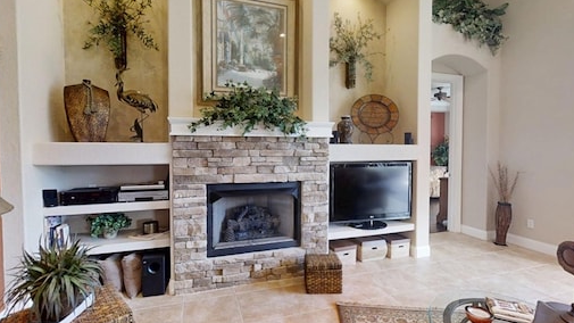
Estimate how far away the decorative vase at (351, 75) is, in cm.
378.7
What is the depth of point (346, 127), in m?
3.434
